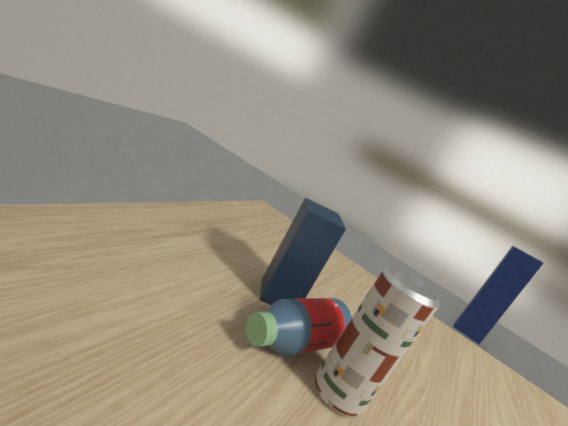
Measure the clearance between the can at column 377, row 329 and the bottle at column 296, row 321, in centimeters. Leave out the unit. 1.2
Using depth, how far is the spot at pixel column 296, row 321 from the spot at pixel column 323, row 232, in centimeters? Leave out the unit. 10.9
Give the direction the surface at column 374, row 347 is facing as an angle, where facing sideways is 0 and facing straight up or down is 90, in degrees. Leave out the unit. 0
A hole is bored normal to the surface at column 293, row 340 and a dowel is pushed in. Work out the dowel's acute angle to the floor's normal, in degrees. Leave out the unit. 80
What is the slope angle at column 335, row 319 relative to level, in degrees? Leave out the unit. 38
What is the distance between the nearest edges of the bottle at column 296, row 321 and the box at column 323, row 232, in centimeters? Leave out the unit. 1.3
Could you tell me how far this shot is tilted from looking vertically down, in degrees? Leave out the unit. 74
